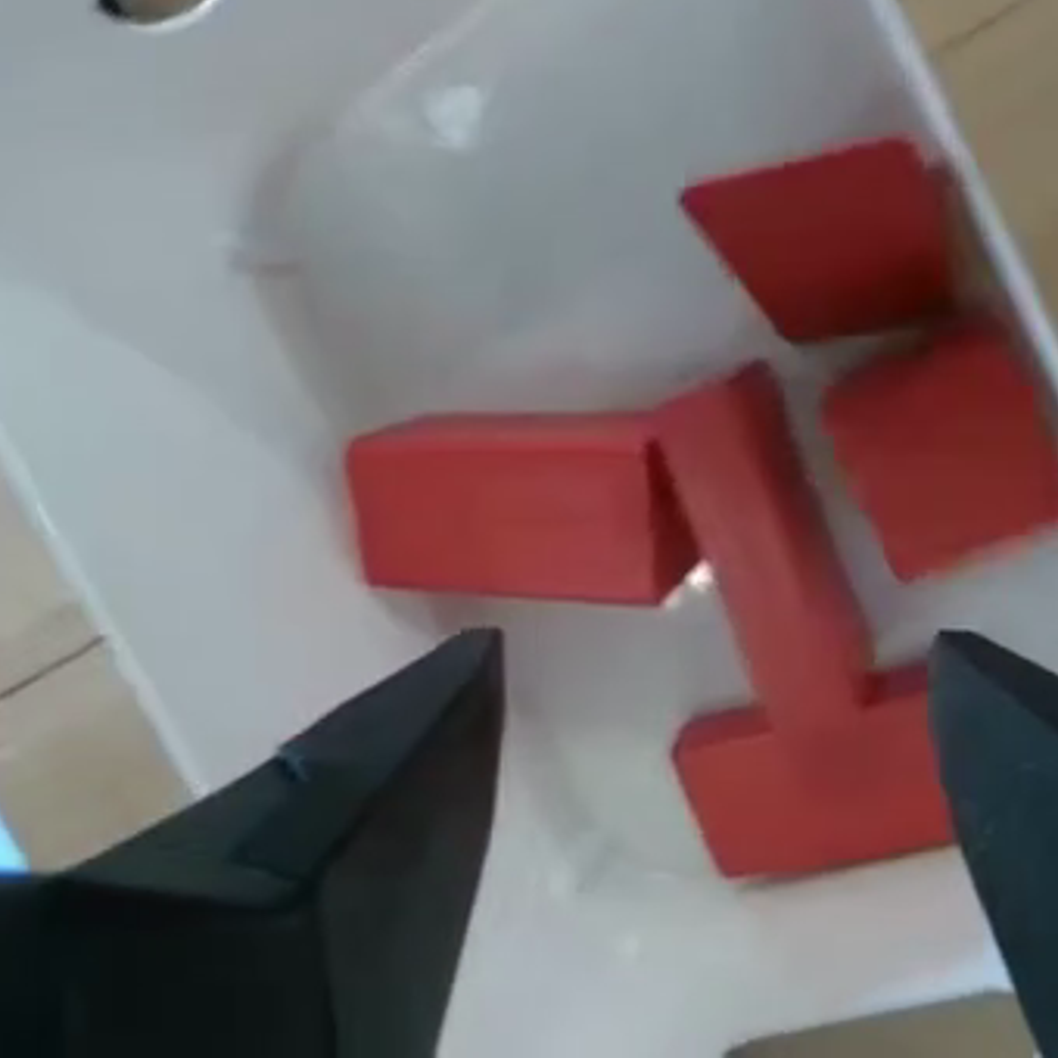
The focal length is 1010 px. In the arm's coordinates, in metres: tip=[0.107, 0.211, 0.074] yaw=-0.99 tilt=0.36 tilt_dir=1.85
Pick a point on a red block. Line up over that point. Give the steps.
Red block: pixel (826, 228)
Going straight down, the gripper lands at: (857, 502)
Gap right in the picture ≈ 0.000 m
Gap up in the picture ≈ 0.048 m
Picture right, in the arm's axes = (cos(yaw), sin(yaw)) = (cos(-0.99), sin(-0.99)) = (0.549, -0.836)
Picture up, in the arm's axes = (-sin(yaw), cos(yaw)) = (0.836, 0.549)
Move = gap right × picture right + gap up × picture up = 0.000 × (0.549, -0.836) + 0.048 × (0.836, 0.549) = (0.040, 0.026) m
Target = tip + move = (0.107, 0.211) + (0.040, 0.026) = (0.147, 0.237) m
Distance to move = √(0.040² + 0.026²) = 0.048 m
Already lined up (within 0.02 m)? 0.048 ≥ 0.02, so no
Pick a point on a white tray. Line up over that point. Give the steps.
White tray: pixel (284, 216)
Going straight down, the gripper lands at: (857, 502)
Gap right in the picture ≈ -0.122 m
Gap up in the picture ≈ 0.054 m
Picture right, in the arm's axes = (cos(yaw), sin(yaw)) = (cos(-0.99), sin(-0.99)) = (0.549, -0.836)
Picture up, in the arm's axes = (-sin(yaw), cos(yaw)) = (0.836, 0.549)
Move = gap right × picture right + gap up × picture up = -0.122 × (0.549, -0.836) + 0.054 × (0.836, 0.549) = (-0.022, 0.132) m
Target = tip + move = (0.107, 0.211) + (-0.022, 0.132) = (0.085, 0.343) m
Distance to move = √((-0.022)² + 0.132²) = 0.134 m
Already lined up (within 0.02 m)? 0.134 ≥ 0.02, so no
